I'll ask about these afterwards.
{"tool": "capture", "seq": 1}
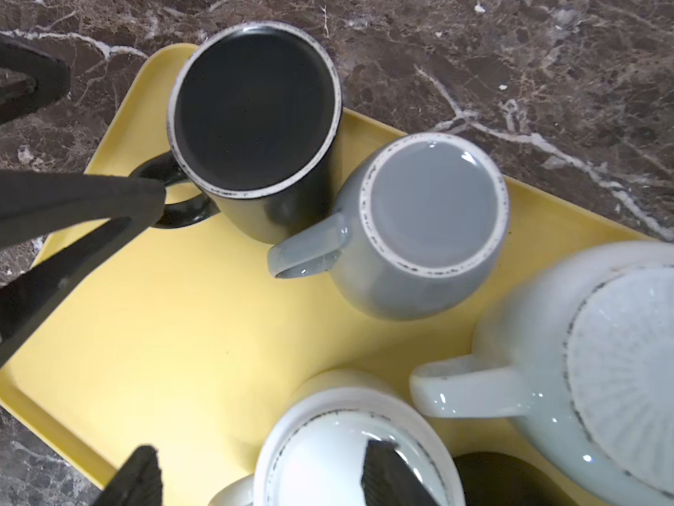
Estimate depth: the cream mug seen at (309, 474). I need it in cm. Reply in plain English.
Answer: It's roughly 16 cm from the lens.
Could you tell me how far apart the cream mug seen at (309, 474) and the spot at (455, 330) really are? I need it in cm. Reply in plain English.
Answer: They're about 13 cm apart.
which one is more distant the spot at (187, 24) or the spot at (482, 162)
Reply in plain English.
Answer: The spot at (187, 24) is deeper.
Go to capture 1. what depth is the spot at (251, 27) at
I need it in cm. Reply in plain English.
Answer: It's about 17 cm away.
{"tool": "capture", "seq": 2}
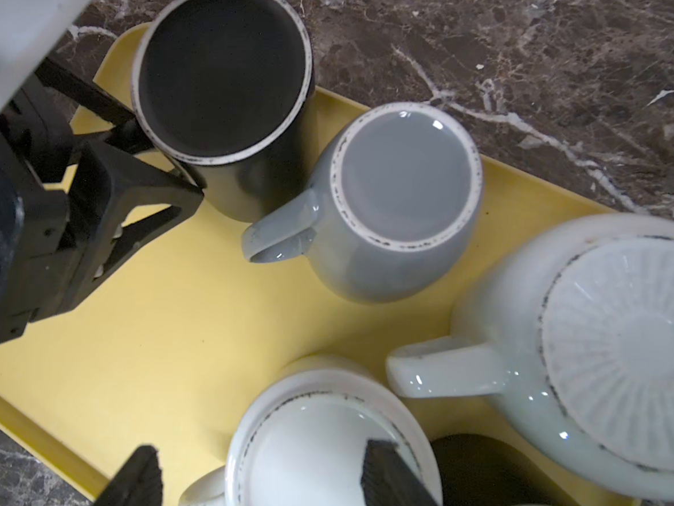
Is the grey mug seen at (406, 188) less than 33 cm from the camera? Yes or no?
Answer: yes
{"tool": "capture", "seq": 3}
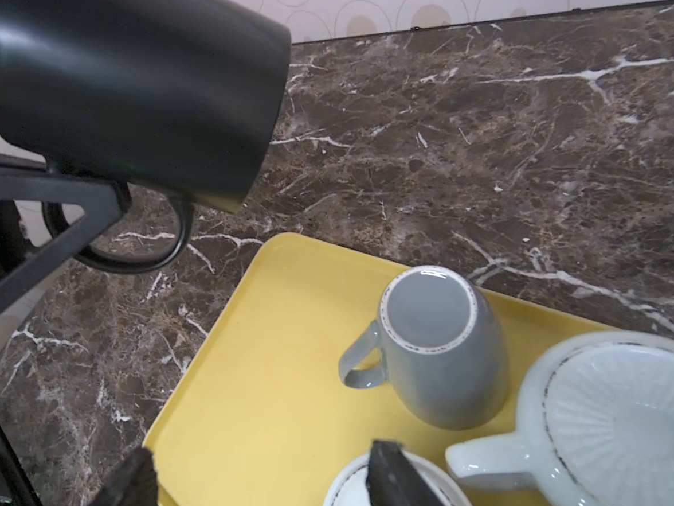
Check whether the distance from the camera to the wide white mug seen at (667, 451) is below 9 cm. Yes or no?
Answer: no
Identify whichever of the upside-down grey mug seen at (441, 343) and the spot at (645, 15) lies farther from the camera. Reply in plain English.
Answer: The farther one is the spot at (645, 15).
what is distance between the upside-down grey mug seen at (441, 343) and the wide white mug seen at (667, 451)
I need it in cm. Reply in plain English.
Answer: Close to 9 cm.
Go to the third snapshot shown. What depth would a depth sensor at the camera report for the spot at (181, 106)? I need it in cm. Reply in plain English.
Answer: The camera is 13 cm from the spot at (181, 106).
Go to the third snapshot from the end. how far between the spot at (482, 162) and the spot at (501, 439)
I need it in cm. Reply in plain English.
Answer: Somewhere around 15 cm.
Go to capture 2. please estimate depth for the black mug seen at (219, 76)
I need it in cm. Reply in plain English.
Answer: Roughly 15 cm.
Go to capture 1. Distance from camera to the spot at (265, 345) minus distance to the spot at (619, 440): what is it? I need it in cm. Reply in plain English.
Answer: About 9 cm.
